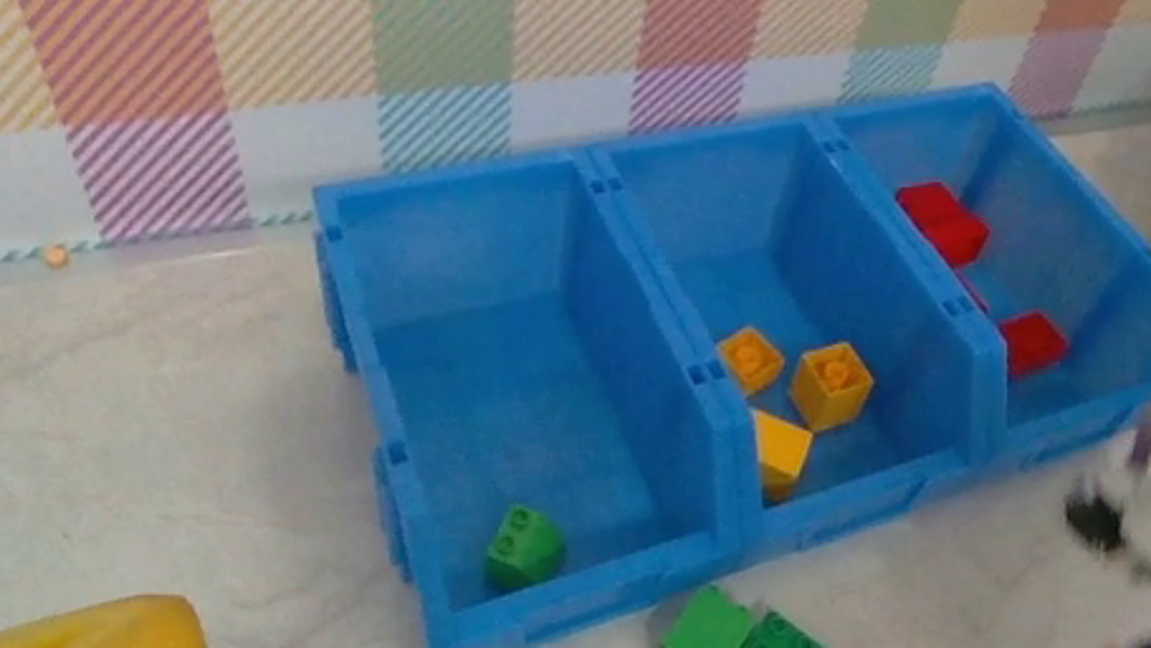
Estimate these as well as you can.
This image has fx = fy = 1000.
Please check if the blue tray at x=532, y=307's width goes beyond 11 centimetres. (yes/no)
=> yes
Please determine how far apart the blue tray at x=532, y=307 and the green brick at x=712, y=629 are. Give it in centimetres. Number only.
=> 23.8
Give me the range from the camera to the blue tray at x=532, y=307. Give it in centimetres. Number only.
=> 62.6
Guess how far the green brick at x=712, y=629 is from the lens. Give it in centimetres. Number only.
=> 47.6
